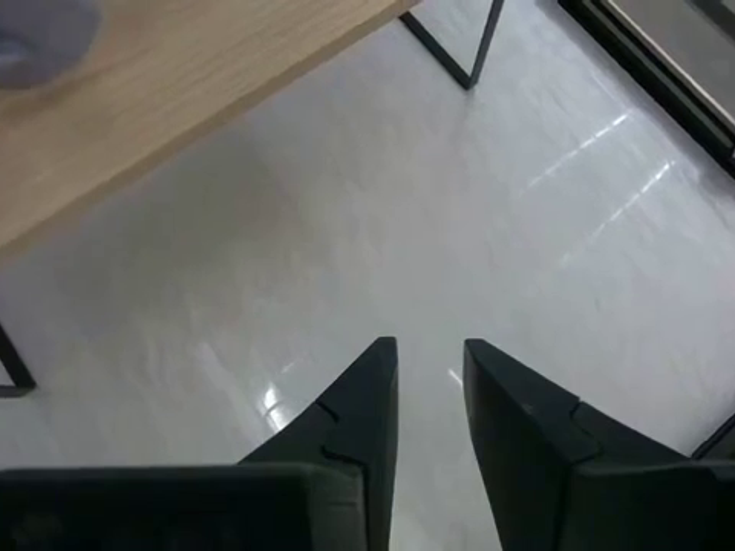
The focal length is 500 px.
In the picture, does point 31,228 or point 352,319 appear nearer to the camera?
point 31,228

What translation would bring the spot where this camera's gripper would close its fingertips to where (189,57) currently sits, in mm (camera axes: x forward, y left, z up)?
(141, 105, 126)

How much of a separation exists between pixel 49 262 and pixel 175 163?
4.60 inches

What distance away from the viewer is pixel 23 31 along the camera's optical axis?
217 mm

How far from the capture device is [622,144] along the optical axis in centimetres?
39.2

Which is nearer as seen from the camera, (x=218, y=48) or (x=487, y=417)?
(x=487, y=417)

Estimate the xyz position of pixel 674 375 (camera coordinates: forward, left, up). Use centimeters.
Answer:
(34.5, -22.2, -7.3)

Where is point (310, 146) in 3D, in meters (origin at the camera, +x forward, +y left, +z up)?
(0.398, 0.045, 0.103)

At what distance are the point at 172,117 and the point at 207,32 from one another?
0.049 m

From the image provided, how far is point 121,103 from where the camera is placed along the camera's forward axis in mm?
244

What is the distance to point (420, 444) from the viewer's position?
0.338 m

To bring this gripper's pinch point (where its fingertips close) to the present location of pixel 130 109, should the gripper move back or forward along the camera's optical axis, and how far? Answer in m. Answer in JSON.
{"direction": "forward", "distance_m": 0.135}

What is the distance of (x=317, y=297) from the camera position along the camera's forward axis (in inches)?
14.42

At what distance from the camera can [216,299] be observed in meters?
0.368

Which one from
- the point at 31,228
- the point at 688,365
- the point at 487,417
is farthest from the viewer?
the point at 688,365

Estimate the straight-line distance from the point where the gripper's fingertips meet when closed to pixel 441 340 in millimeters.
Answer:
252

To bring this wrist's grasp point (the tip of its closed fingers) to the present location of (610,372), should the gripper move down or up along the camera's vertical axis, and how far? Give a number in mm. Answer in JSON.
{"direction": "down", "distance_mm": 52}

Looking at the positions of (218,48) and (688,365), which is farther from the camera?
(688,365)

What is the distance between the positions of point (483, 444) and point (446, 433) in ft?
0.857

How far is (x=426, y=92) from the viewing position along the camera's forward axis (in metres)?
0.409

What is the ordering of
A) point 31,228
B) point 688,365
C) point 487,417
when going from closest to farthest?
point 487,417 < point 31,228 < point 688,365

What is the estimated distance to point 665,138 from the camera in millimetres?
393

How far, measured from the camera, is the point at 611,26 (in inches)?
16.00

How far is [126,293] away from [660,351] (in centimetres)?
39.2

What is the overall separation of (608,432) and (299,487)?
1.90 inches

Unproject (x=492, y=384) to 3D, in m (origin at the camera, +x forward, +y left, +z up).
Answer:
(0.086, -0.022, -0.019)

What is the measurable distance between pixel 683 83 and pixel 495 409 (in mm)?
430
